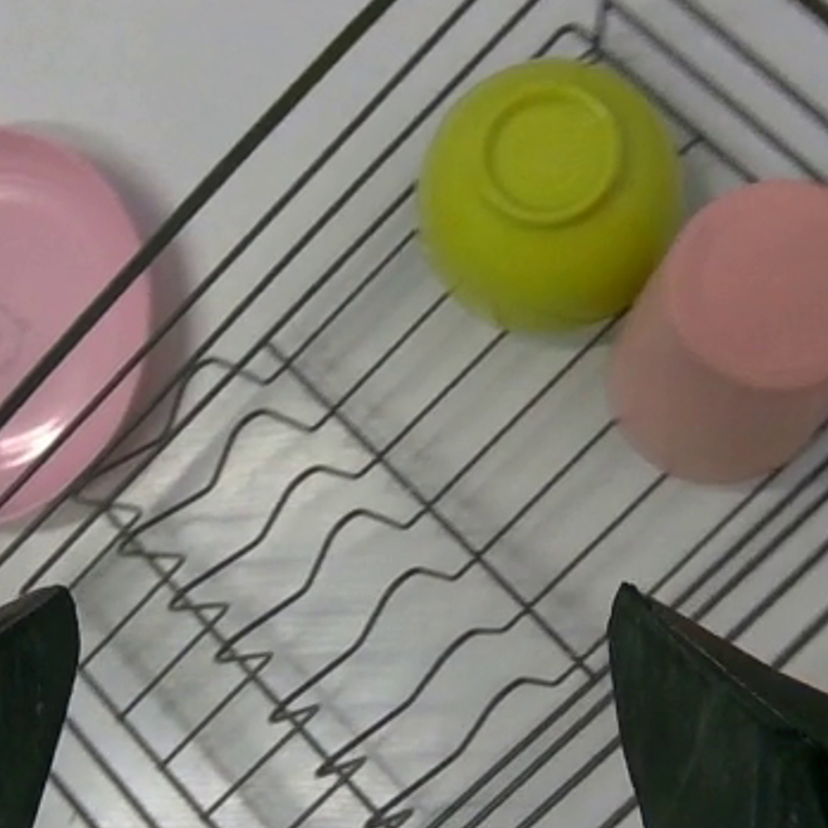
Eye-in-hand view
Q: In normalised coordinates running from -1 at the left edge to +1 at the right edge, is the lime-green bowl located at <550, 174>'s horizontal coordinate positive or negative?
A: positive
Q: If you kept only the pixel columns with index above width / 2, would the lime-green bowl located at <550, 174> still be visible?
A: yes
